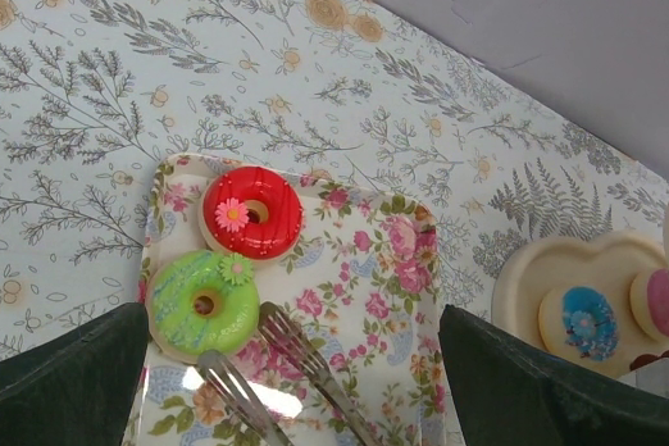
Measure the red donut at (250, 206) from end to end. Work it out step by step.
Physical size ≈ 6.6 cm
Edge pixels: (202, 198), (301, 226)
Size in pixels = √((301 − 202)² + (226 − 198)²) = 103 px
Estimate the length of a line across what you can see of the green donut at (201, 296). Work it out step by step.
Physical size ≈ 5.9 cm
Edge pixels: (192, 252), (211, 349)
Size in pixels = √((211 − 192)² + (349 − 252)²) = 99 px
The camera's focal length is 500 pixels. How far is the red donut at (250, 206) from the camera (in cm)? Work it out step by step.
Distance = focal length × physical size / size in pixels = 500 × 6.6 / 103 = 32.0 cm
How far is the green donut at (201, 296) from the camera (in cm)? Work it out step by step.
Distance = focal length × physical size / size in pixels = 500 × 5.9 / 99 = 29.8 cm
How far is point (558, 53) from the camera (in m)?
0.45
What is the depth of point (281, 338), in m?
0.33
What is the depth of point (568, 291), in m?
0.41
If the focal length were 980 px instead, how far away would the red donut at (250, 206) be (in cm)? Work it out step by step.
Distance = focal length × physical size / size in pixels = 980 × 6.6 / 103 = 62.8 cm
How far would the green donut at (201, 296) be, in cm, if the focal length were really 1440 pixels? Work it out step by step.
Distance = focal length × physical size / size in pixels = 1440 × 5.9 / 99 = 85.8 cm
